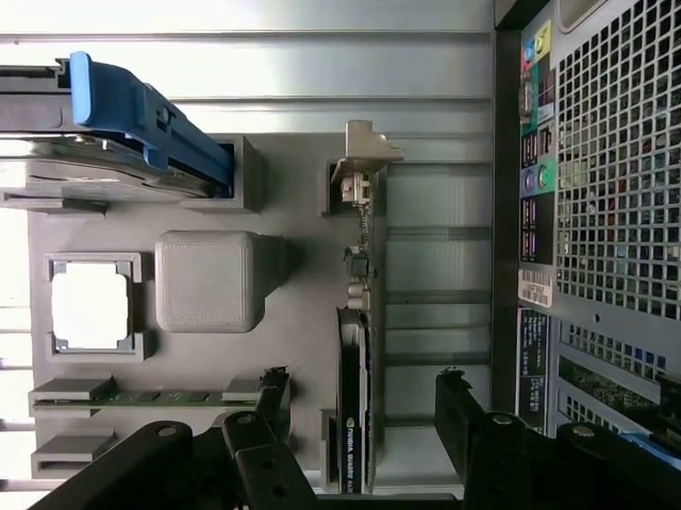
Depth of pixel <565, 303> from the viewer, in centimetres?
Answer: 19.7 cm or so.
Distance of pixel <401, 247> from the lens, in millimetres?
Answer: Maybe 262 mm.
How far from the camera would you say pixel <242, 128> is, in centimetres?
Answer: About 25.7 cm from the camera.
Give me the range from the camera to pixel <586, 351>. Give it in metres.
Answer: 0.185 m or so.
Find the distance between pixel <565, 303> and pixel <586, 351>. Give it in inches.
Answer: They're about 0.9 in apart.
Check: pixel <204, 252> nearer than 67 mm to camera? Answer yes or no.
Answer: no
